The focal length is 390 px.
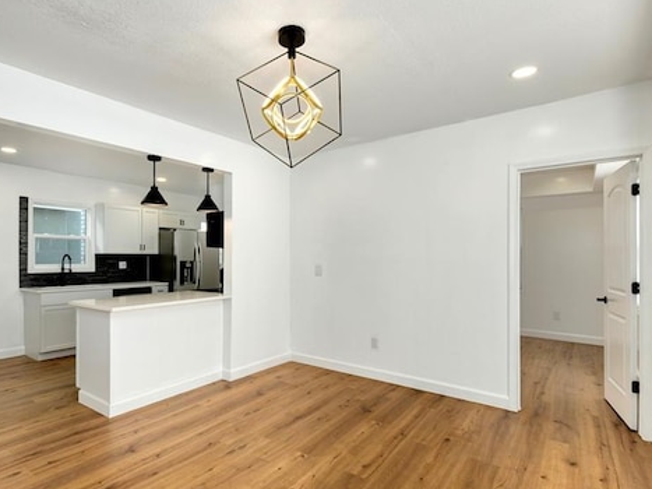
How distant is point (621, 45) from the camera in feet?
8.46

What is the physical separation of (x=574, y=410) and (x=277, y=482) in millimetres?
2747

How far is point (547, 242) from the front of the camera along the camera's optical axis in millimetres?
6662

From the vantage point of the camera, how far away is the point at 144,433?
2.69m

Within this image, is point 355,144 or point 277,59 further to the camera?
point 355,144

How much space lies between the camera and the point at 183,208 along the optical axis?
6.81 meters

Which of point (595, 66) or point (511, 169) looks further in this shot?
point (511, 169)

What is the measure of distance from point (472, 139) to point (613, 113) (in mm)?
983

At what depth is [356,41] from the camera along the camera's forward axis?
7.67 feet

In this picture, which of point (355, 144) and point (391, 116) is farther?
point (355, 144)

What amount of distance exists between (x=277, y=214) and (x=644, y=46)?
11.1 feet

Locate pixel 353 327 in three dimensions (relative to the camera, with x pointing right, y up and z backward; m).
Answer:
(0.29, -0.95, -4.37)

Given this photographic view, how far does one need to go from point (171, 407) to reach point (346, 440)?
1.57 metres

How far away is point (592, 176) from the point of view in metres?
5.86

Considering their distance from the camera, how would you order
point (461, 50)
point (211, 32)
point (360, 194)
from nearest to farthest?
1. point (211, 32)
2. point (461, 50)
3. point (360, 194)

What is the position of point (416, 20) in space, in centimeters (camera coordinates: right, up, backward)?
(46, 118, -218)

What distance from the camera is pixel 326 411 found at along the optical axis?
3.29m

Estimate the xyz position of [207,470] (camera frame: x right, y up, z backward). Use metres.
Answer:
(-0.75, -1.41, -2.28)

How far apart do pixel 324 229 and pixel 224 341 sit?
173 centimetres

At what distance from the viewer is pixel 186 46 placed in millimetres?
2286

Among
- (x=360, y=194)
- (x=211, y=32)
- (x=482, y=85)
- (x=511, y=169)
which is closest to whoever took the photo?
(x=211, y=32)

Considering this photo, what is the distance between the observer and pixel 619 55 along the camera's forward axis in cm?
270

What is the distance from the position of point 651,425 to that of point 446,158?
2569 mm
